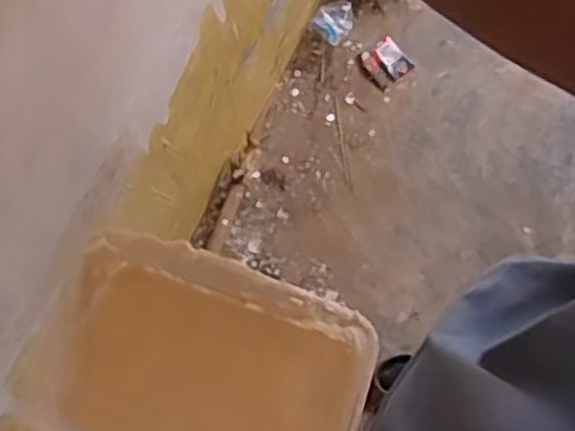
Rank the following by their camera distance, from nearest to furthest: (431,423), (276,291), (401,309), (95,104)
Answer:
1. (276,291)
2. (431,423)
3. (95,104)
4. (401,309)

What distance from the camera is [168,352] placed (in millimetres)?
424

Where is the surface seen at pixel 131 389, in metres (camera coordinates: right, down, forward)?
(-0.087, 0.096, 0.418)

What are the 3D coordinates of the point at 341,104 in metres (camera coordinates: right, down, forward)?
(0.108, -0.222, 1.467)

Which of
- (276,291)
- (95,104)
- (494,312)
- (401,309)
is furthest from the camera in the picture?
(401,309)

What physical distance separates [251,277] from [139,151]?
578 millimetres

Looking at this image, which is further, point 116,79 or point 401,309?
point 401,309

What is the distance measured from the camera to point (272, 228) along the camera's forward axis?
1400mm

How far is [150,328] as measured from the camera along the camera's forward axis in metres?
0.424

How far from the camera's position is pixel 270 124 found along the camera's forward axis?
4.811 feet

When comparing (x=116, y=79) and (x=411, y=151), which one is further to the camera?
(x=411, y=151)

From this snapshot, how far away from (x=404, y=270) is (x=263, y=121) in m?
0.388

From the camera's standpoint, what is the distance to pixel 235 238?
1.403 metres

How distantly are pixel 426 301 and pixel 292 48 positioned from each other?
0.552m

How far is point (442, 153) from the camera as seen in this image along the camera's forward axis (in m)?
1.445

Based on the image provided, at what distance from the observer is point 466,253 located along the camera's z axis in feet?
4.575

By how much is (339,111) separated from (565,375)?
1.119m

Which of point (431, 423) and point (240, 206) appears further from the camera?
point (240, 206)

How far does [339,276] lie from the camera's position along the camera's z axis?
54.56 inches

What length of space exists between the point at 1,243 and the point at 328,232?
2.589 ft

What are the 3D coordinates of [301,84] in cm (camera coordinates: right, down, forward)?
(2.7, -26.3, 147.3)

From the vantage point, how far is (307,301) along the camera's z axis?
0.392 m

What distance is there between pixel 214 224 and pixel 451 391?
99.0 centimetres
